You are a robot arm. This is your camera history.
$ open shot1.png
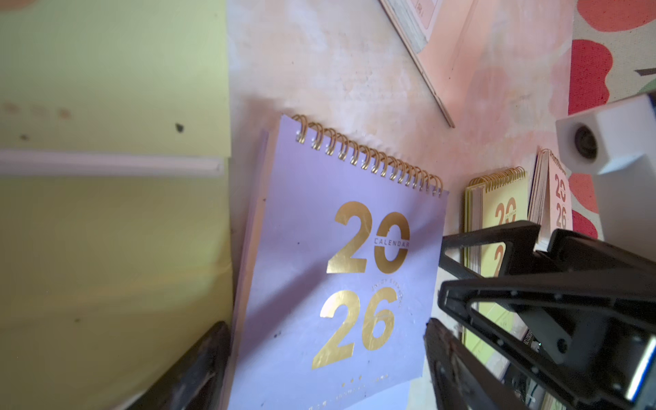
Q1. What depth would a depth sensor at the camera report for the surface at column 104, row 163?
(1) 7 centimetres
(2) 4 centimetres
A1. (1) 7 centimetres

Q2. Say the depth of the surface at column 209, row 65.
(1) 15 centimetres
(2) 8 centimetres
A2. (2) 8 centimetres

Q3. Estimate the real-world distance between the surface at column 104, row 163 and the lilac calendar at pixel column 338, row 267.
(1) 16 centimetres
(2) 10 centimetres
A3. (2) 10 centimetres

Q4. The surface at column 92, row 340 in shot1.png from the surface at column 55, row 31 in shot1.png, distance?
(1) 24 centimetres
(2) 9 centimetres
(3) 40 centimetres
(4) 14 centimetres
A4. (2) 9 centimetres

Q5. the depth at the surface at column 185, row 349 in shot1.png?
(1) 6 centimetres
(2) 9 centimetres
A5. (2) 9 centimetres

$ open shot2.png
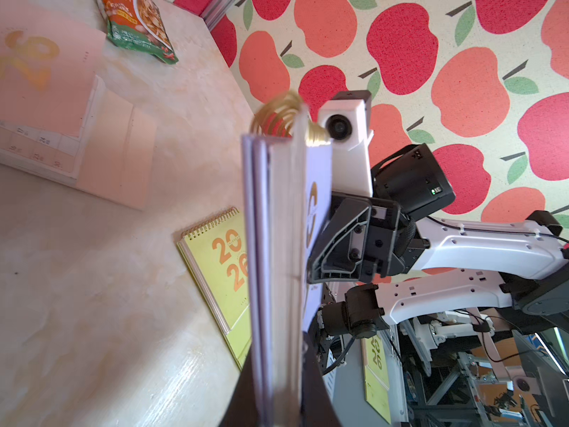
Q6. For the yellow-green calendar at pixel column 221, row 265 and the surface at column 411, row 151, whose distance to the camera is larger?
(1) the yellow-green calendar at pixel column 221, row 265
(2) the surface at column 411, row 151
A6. (1) the yellow-green calendar at pixel column 221, row 265

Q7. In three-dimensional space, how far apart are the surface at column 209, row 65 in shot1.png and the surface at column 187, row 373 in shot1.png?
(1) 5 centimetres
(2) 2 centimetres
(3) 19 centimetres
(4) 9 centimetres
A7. (4) 9 centimetres

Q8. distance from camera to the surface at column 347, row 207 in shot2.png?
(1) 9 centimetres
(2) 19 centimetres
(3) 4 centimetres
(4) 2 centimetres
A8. (2) 19 centimetres

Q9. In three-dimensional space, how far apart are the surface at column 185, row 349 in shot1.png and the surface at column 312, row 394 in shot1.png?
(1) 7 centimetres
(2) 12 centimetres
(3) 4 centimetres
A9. (1) 7 centimetres

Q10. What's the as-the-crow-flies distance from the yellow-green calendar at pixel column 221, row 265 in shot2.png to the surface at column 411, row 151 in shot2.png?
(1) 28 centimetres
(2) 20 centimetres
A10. (1) 28 centimetres

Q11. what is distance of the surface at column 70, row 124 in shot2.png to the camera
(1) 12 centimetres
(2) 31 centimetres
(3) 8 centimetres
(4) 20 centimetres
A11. (4) 20 centimetres

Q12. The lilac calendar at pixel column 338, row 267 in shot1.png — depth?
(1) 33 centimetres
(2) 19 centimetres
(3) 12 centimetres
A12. (3) 12 centimetres

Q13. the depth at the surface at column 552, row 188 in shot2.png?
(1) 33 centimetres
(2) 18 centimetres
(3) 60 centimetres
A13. (3) 60 centimetres

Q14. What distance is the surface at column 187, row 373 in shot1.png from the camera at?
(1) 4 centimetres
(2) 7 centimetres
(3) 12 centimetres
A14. (2) 7 centimetres

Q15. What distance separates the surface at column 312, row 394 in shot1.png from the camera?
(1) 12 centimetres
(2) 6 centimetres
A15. (1) 12 centimetres

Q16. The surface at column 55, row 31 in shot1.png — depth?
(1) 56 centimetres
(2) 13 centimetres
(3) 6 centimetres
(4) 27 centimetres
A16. (3) 6 centimetres

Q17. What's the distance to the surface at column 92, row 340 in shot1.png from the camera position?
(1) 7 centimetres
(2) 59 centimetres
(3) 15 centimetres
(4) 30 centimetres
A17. (1) 7 centimetres

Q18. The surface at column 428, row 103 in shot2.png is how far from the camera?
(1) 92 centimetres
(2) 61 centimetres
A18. (2) 61 centimetres

